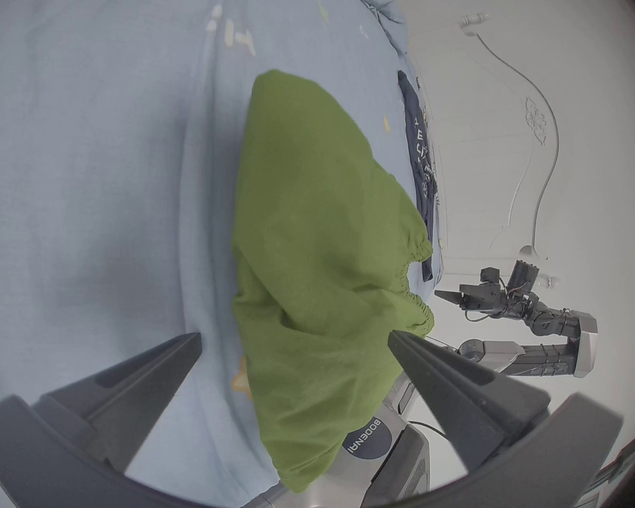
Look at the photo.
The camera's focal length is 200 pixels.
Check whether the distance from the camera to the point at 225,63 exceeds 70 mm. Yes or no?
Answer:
Yes.
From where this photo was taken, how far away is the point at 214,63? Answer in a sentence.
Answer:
Measured from the camera, the point at 214,63 is 86 mm away.
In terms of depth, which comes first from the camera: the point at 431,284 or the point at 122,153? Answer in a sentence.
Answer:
Comparing the point at 431,284 with the point at 122,153, the nearer to the camera is the point at 122,153.
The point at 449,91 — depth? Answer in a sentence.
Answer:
Along the camera's viewing axis, the point at 449,91 is 737 mm out.
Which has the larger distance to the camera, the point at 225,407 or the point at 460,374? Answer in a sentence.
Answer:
Of the point at 225,407 and the point at 460,374, the camera is farther from the point at 225,407.
